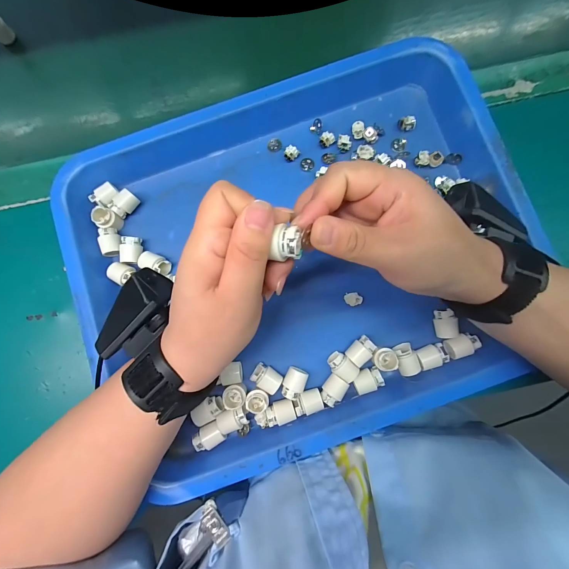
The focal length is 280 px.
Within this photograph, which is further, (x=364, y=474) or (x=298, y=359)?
(x=298, y=359)

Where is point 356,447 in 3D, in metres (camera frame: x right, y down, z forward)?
(0.060, 0.136, 0.234)

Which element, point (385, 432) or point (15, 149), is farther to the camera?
point (15, 149)

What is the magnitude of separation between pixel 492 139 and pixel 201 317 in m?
0.312

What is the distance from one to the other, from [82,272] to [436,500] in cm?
34.2

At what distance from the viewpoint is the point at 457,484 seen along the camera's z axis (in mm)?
187

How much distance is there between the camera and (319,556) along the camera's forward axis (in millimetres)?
172

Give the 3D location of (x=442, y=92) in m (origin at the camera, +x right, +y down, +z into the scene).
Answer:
(0.165, -0.201, 0.291)

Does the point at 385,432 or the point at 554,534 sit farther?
the point at 385,432

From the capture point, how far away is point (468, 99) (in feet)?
0.899

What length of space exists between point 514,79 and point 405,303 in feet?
0.998

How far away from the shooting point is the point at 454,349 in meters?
0.269

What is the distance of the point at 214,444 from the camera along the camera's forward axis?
0.264m

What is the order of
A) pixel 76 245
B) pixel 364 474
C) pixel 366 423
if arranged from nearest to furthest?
1. pixel 364 474
2. pixel 366 423
3. pixel 76 245

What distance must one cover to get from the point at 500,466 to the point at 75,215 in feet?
1.357

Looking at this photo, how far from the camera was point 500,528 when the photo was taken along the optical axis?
161 millimetres

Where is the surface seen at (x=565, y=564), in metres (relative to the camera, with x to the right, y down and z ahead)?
(0.141, 0.140, 0.141)

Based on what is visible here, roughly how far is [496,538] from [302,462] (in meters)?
0.132

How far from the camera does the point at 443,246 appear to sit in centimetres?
15.7

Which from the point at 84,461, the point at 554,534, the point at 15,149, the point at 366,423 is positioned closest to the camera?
the point at 554,534

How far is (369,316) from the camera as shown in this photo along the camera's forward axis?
0.923 feet

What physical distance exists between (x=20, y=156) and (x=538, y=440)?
74.0 cm

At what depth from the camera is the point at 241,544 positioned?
0.638 feet
